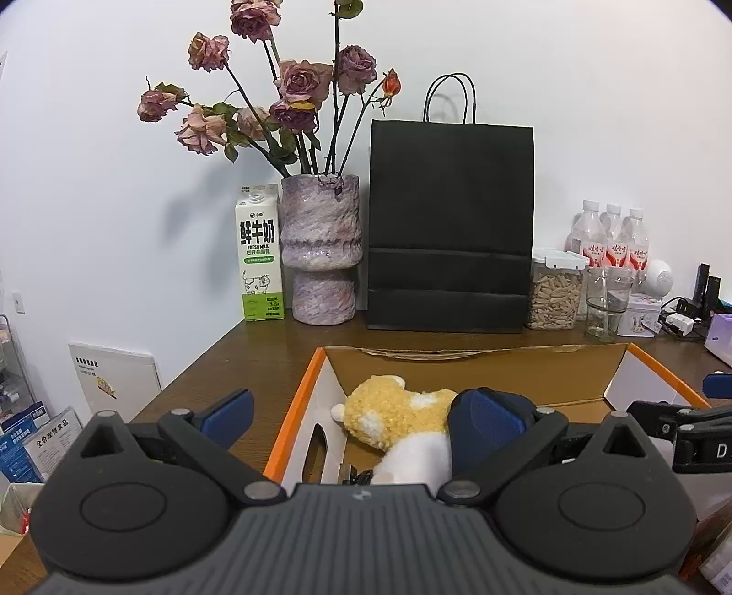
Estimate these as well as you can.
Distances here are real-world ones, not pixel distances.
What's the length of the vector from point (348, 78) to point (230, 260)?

The distance is about 43.7 centimeters.

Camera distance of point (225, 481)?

Estimated at 6.1 centimeters.

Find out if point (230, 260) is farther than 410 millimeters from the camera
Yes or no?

yes

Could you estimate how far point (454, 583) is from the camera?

Around 3.6 centimeters.

